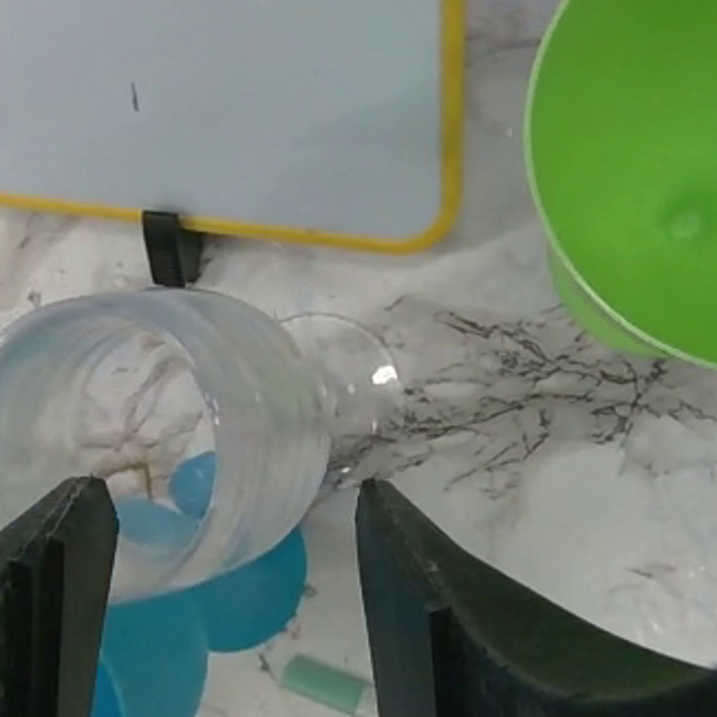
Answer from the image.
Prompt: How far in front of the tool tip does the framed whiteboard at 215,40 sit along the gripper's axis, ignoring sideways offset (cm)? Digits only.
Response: 15.6

